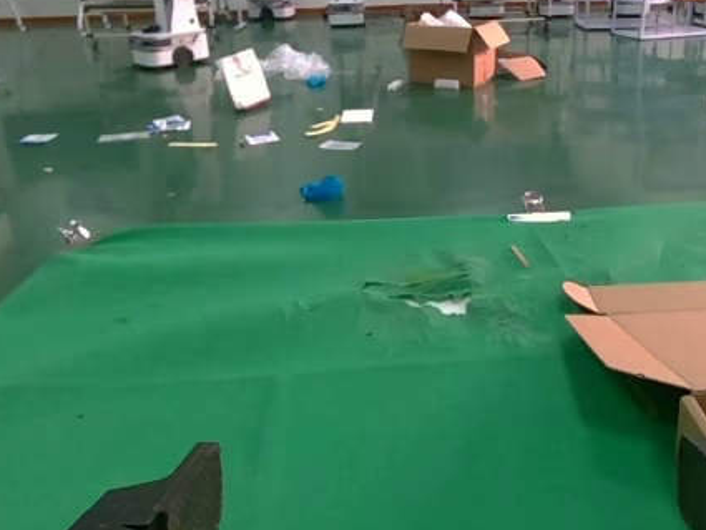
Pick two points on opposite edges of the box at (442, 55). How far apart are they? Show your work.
Physical span ≈ 56.7 cm
Endpoints: (408, 56), (496, 54)
Span in pixels = √((496 - 408)² + (56 - 54)²) = 88 px
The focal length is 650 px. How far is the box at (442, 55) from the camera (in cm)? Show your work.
Depth = focal length · physical span / span in pixels = 650 · 56.7 / 88 = 418.8 cm
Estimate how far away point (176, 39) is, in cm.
472.6
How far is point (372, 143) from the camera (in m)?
3.28
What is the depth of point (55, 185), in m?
2.82
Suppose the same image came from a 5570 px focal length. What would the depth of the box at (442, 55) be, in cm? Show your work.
Depth = focal length · physical span / span in pixels = 5570 · 56.7 / 88 = 3588.9 cm
